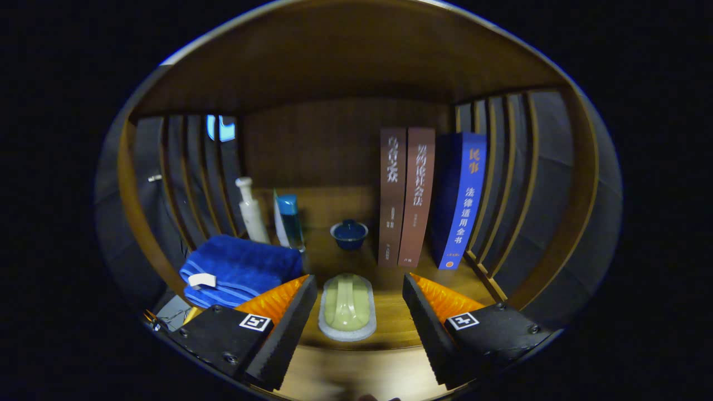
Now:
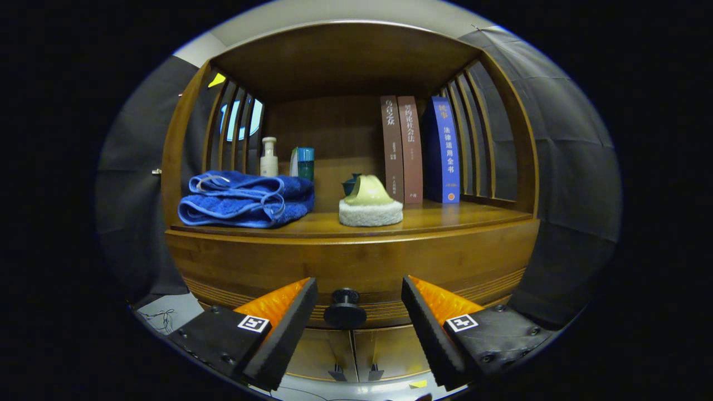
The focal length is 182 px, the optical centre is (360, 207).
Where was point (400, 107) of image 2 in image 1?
[410, 150]
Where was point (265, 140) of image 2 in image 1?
[240, 183]
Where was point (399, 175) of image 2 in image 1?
[394, 243]
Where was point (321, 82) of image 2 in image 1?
[298, 89]
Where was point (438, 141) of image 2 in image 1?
[453, 203]
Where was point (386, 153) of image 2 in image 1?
[382, 219]
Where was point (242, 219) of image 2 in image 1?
hidden
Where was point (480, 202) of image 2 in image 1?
[478, 275]
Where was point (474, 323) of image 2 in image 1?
on the gripper
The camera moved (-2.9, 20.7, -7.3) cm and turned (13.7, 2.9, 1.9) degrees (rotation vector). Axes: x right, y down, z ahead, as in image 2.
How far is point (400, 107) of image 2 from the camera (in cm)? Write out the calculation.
Match in image 1: (410, 150)
Lens distortion: too large to triangulate
Estimated depth ≈ 32.5 cm
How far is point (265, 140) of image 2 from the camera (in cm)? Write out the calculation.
Match in image 1: (240, 183)
Lens distortion: too large to triangulate
Estimated depth ≈ 35.5 cm
